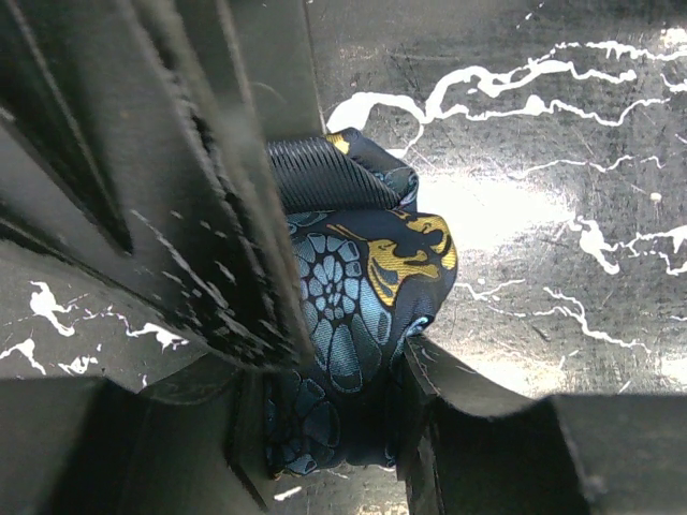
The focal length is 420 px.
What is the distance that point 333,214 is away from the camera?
0.13 meters

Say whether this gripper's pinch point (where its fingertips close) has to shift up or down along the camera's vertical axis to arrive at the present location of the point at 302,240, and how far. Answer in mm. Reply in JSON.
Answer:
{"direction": "up", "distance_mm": 25}

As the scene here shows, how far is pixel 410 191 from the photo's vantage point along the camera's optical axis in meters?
0.15

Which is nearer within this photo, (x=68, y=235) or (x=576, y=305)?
(x=68, y=235)

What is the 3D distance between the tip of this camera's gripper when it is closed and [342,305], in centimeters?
5.1

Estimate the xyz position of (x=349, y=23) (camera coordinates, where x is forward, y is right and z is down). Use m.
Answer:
(0.153, 0.002, -0.088)

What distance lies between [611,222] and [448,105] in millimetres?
78

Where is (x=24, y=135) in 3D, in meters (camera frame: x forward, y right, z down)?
(0.047, -0.036, -0.014)

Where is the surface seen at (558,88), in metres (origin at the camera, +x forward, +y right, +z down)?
(0.157, 0.081, -0.066)

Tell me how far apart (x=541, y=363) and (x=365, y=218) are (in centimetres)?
9.8

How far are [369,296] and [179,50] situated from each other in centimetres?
7.0

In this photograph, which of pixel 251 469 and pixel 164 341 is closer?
pixel 251 469

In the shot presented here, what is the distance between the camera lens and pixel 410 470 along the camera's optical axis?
0.09 m

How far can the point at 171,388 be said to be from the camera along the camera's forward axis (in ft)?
0.24

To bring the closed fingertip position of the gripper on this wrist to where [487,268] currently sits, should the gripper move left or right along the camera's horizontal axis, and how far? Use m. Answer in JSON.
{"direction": "right", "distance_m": 0.057}

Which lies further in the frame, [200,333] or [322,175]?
[322,175]

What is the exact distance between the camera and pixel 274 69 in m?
0.13

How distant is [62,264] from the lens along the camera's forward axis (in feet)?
0.20

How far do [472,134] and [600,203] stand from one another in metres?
0.06

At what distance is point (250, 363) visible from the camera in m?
0.08

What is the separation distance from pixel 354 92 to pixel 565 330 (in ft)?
0.40

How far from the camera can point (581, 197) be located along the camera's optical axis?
6.31 inches

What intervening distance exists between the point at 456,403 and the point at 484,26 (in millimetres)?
146

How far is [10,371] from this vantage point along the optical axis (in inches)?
6.18

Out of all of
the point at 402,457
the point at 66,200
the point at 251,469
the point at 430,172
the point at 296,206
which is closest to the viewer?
the point at 66,200

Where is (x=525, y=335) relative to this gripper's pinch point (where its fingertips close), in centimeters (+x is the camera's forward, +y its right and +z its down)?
(1.4, 7.2, 1.0)

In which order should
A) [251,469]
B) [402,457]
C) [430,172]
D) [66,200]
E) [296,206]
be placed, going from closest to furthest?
[66,200] < [251,469] < [402,457] < [296,206] < [430,172]
